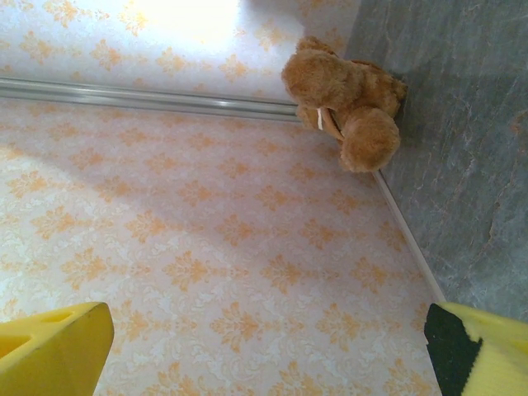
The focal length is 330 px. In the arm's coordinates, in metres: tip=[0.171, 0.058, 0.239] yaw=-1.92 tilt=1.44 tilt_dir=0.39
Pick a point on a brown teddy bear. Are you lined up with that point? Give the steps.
Brown teddy bear: pixel (349, 99)
Going straight down, the gripper lands: right of the picture
Gap right in the picture ≈ -0.214 m
Gap up in the picture ≈ 0.263 m
Picture right, in the arm's axes = (cos(yaw), sin(yaw)) = (cos(-1.92), sin(-1.92)) = (-0.342, -0.940)
Picture up, in the arm's axes = (-sin(yaw), cos(yaw)) = (0.940, -0.342)
Move = gap right × picture right + gap up × picture up = -0.214 × (-0.342, -0.940) + 0.263 × (0.940, -0.342) = (0.320, 0.111) m
Target = tip + move = (0.171, 0.058) + (0.320, 0.111) = (0.491, 0.169) m
Length of the move = √(0.320² + 0.111²) = 0.339 m
Lined up (within 0.02 m)? 0.339 ≥ 0.02, so no
